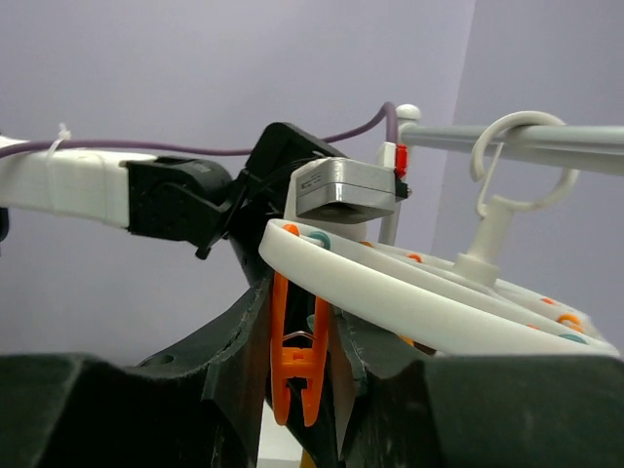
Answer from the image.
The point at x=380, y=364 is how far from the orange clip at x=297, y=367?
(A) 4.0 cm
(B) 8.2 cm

(B)

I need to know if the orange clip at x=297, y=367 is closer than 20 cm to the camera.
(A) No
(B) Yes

(B)

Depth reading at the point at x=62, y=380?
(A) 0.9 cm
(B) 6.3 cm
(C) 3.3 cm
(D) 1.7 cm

(C)

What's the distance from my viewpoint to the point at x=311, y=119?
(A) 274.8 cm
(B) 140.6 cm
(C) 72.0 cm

(C)

